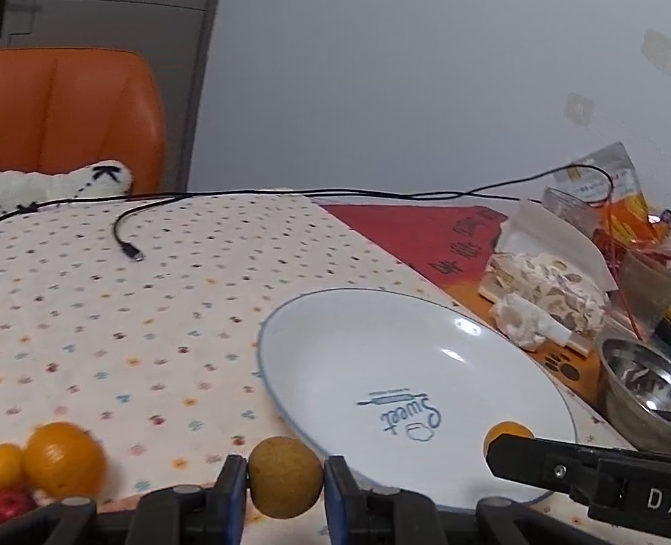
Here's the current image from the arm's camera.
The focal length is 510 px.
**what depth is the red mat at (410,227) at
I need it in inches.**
around 27.0 in

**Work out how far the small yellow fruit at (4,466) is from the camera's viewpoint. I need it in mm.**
around 175 mm

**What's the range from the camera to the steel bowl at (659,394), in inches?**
around 15.8 in

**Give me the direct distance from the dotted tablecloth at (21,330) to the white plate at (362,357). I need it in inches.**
around 9.3 in

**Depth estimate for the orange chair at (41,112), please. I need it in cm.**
around 77.7 cm

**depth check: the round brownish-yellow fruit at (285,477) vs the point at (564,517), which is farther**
the point at (564,517)

